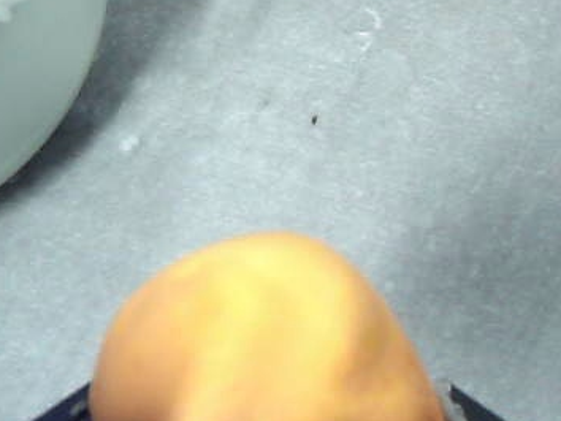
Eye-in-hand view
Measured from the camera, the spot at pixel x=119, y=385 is 10 centimeters away.
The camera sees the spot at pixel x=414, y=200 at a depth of 32 centimeters.
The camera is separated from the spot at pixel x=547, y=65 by 34 centimeters.
